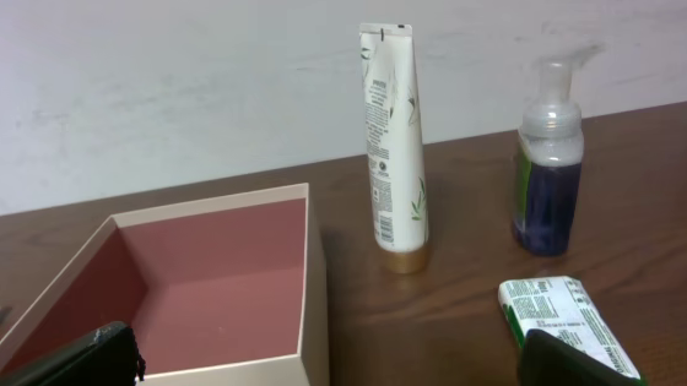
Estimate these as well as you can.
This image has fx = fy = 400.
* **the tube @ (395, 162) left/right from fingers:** Right by 5.5cm.
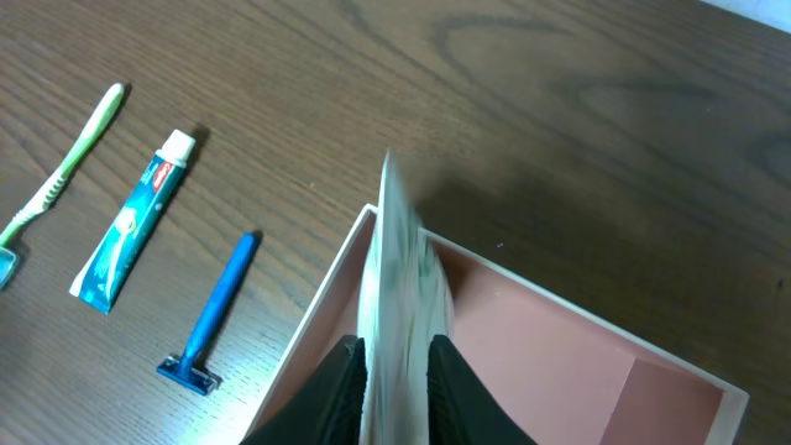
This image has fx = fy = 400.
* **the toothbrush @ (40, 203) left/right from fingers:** Left by 27.5cm.
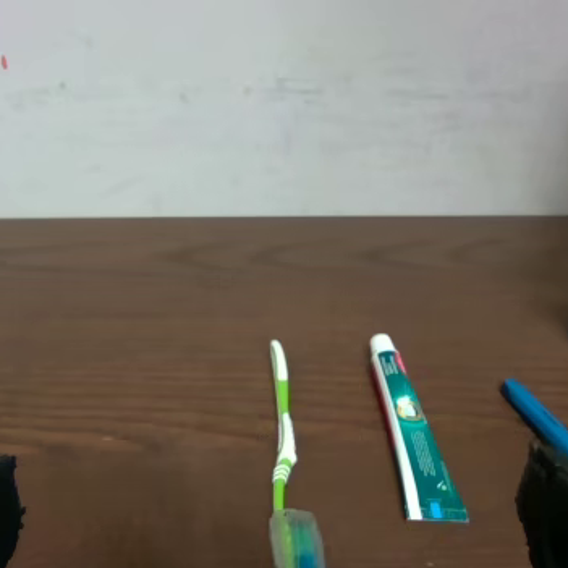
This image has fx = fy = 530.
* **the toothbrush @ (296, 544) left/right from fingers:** Right by 1.9cm.
